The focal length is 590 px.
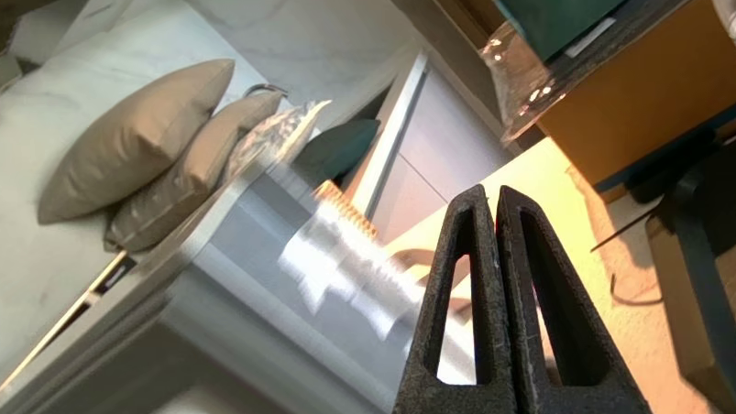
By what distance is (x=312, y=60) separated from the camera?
7.026ft

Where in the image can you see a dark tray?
(707, 323)

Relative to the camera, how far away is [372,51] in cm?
211.2

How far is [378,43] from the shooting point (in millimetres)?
2103

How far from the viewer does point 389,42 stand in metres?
2.101

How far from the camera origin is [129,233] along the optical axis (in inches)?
57.26

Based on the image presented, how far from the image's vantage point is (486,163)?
1964 millimetres

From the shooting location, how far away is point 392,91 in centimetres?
184.0
